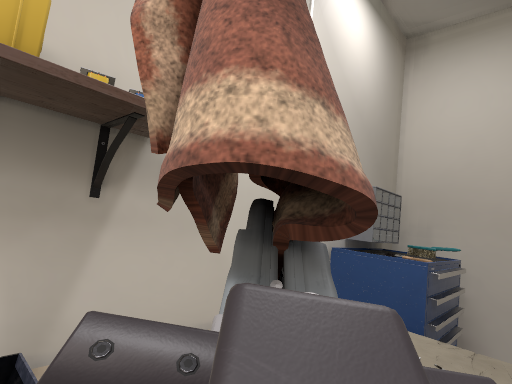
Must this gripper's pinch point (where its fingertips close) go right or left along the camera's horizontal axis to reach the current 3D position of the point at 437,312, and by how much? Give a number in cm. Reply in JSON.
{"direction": "right", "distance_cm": 83.0}

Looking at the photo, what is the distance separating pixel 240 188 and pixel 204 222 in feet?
3.255

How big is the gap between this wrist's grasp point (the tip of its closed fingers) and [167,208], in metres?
0.055

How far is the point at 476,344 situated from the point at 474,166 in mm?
1090

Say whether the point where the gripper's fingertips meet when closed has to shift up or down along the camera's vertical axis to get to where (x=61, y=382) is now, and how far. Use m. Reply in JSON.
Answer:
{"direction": "down", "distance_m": 0.018}

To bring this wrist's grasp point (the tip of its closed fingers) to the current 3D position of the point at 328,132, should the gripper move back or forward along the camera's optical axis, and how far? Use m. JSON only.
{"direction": "back", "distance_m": 0.066}

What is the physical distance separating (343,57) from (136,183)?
1364mm

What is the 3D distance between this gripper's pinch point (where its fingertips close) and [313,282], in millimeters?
57

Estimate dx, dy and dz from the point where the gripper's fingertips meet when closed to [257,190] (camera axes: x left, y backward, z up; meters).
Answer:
(0.005, -1.048, 0.023)

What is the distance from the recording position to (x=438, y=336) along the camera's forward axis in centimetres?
143.2

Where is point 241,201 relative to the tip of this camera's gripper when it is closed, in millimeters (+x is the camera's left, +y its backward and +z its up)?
(65, -987, -19)

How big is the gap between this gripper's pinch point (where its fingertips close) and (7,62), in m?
0.549

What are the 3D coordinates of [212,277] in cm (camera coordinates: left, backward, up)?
(15.0, -105.1, -29.5)

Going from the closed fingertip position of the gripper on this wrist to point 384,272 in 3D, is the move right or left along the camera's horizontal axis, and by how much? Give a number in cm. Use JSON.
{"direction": "right", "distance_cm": 58.2}

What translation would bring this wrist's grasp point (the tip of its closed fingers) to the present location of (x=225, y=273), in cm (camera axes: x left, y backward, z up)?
(12.0, -93.6, -27.5)

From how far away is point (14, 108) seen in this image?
2.156 ft

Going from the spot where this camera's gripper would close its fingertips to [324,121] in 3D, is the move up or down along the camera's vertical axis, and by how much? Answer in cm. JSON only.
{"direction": "up", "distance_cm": 3.8}

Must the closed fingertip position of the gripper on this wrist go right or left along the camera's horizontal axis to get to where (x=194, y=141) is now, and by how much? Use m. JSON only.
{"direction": "left", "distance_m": 0.028}

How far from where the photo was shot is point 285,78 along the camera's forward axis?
0.093 meters

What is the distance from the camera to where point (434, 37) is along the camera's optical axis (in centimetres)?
224.4
